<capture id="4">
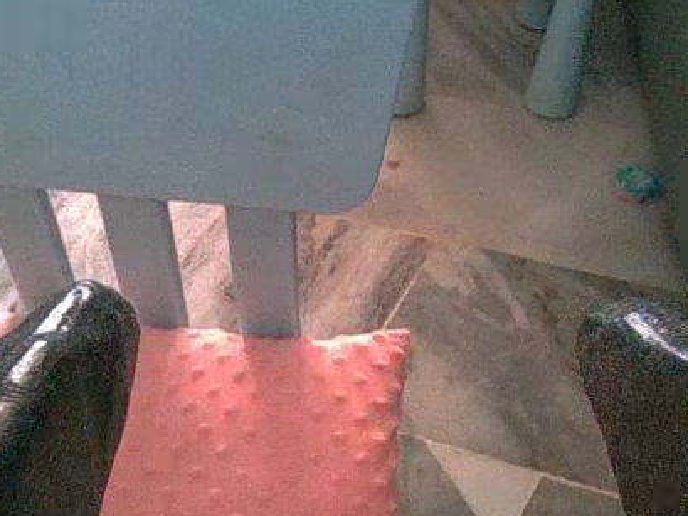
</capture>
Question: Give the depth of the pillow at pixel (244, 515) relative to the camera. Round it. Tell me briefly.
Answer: Around 37 cm.

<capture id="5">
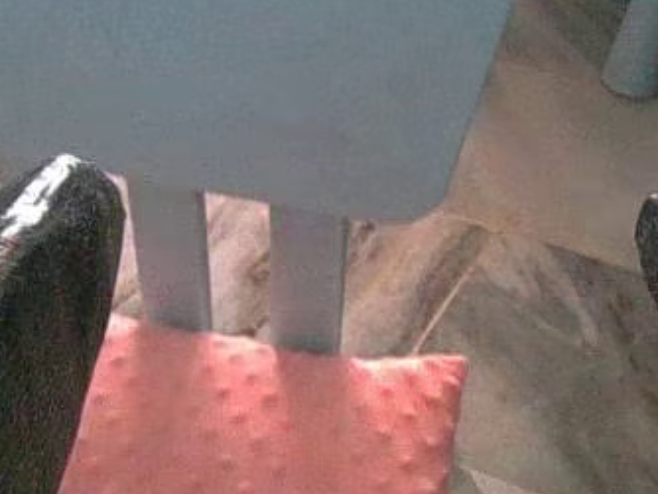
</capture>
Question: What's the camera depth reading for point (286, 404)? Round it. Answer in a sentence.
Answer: The depth is 45 cm.

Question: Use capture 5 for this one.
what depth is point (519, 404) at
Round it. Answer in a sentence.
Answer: It's about 85 cm away.

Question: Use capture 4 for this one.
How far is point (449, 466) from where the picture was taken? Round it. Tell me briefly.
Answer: Around 77 cm.

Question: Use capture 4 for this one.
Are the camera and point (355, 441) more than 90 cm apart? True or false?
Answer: false

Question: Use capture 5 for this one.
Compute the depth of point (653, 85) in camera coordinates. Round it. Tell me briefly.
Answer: 106 cm.

